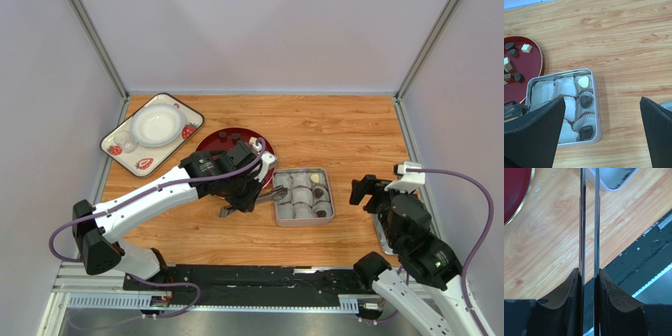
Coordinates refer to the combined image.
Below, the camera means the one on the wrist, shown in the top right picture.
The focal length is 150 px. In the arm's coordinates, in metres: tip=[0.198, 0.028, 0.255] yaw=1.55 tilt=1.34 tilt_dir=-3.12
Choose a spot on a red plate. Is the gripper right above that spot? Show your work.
Red plate: pixel (530, 66)
Going straight down, the gripper lands at: (619, 133)
Error right in the picture ≈ -0.284 m
Error up in the picture ≈ 0.220 m
Picture right, in the arm's axes = (cos(yaw), sin(yaw)) = (cos(1.55), sin(1.55)) = (0.021, 1.000)
Picture up, in the arm's axes = (-sin(yaw), cos(yaw)) = (-1.000, 0.021)
Move = error right · picture right + error up · picture up = -0.284 · (0.021, 1.000) + 0.220 · (-1.000, 0.021) = (-0.226, -0.279) m
Target = tip + move = (0.198, 0.028) + (-0.226, -0.279) = (-0.028, -0.251) m
Length of the move = √((-0.226)² + (-0.279)²) = 0.359 m
Lined up (within 0.02 m)? 0.359 ≥ 0.02, so no
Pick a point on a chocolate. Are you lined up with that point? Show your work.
Chocolate: pixel (586, 101)
Going straight down, the gripper lands at: (619, 133)
Error right in the picture ≈ -0.079 m
Error up in the picture ≈ 0.079 m
Picture right, in the arm's axes = (cos(yaw), sin(yaw)) = (cos(1.55), sin(1.55)) = (0.021, 1.000)
Picture up, in the arm's axes = (-sin(yaw), cos(yaw)) = (-1.000, 0.021)
Move = error right · picture right + error up · picture up = -0.079 · (0.021, 1.000) + 0.079 · (-1.000, 0.021) = (-0.081, -0.077) m
Target = tip + move = (0.198, 0.028) + (-0.081, -0.077) = (0.117, -0.049) m
Length of the move = √((-0.081)² + (-0.077)²) = 0.112 m
Lined up (within 0.02 m)? 0.112 ≥ 0.02, so no
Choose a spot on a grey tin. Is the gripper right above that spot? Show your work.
Grey tin: pixel (529, 91)
Going straight down, the gripper lands at: (619, 133)
Error right in the picture ≈ -0.235 m
Error up in the picture ≈ 0.109 m
Picture right, in the arm's axes = (cos(yaw), sin(yaw)) = (cos(1.55), sin(1.55)) = (0.021, 1.000)
Picture up, in the arm's axes = (-sin(yaw), cos(yaw)) = (-1.000, 0.021)
Move = error right · picture right + error up · picture up = -0.235 · (0.021, 1.000) + 0.109 · (-1.000, 0.021) = (-0.114, -0.233) m
Target = tip + move = (0.198, 0.028) + (-0.114, -0.233) = (0.084, -0.205) m
Length of the move = √((-0.114)² + (-0.233)²) = 0.259 m
Lined up (within 0.02 m)? 0.259 ≥ 0.02, so no
